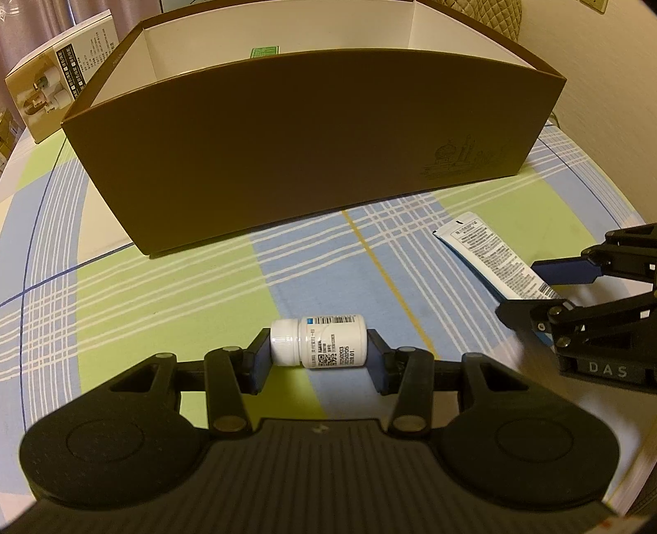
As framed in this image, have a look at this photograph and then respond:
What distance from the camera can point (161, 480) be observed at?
0.04m

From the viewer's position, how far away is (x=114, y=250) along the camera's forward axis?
198 mm

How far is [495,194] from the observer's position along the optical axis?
0.24 m

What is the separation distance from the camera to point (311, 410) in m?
0.15

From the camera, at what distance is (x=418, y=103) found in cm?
15.7

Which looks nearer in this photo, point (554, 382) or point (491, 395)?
point (491, 395)

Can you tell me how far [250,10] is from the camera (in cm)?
24.7

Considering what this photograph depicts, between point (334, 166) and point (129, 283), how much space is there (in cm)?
16.2

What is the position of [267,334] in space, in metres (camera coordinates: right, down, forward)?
(-0.029, 0.032, 0.142)

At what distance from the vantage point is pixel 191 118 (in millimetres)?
123

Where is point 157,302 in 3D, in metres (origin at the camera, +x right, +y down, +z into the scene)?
(-0.112, 0.024, 0.179)

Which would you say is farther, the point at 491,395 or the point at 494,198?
the point at 494,198

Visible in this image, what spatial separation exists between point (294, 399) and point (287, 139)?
14.0cm

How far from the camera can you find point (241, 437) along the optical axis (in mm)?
58

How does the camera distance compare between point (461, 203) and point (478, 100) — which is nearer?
point (478, 100)

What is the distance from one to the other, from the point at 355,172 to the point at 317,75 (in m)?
0.08

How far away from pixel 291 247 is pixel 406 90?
12.3cm

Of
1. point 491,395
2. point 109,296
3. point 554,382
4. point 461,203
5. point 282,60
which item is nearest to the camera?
point 491,395

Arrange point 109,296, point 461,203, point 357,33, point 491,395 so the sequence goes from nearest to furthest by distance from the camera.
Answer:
1. point 491,395
2. point 109,296
3. point 461,203
4. point 357,33

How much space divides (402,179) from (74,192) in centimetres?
31.5

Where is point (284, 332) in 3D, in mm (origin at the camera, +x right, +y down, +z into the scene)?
(-21, 31, 143)

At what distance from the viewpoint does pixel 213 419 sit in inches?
2.43

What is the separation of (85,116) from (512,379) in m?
0.20
